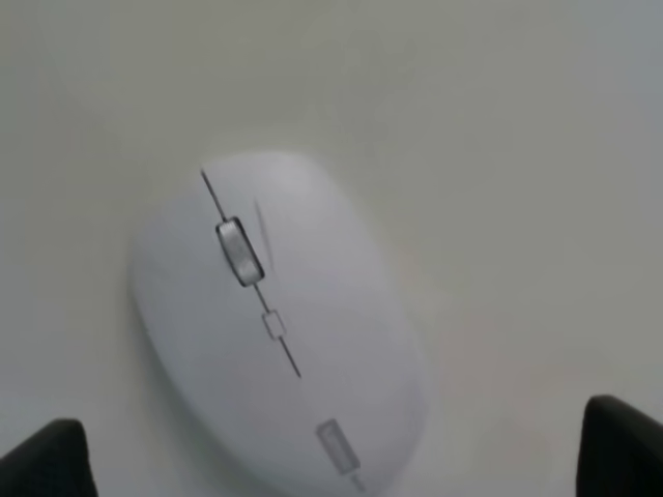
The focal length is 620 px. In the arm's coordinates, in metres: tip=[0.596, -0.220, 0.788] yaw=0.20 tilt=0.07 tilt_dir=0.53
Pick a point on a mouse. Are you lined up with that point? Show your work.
Mouse: pixel (280, 332)
Spot straight below the gripper: (338, 330)
Error right in the picture ≈ -0.013 m
Error up in the picture ≈ 0.001 m
Picture right, in the arm's axes = (cos(yaw), sin(yaw)) = (cos(0.20), sin(0.20)) = (0.980, 0.199)
Picture up, in the arm's axes = (-sin(yaw), cos(yaw)) = (-0.199, 0.980)
Move = error right · picture right + error up · picture up = -0.013 · (0.980, 0.199) + 0.001 · (-0.199, 0.980) = (-0.013, -0.002) m
New position = tip + move = (0.596, -0.220) + (-0.013, -0.002) = (0.583, -0.222) m
Distance to move = √((-0.013)² + (-0.002)²) = 0.013 m
Lined up (within 0.02 m)? 0.013 < 0.02, so yes
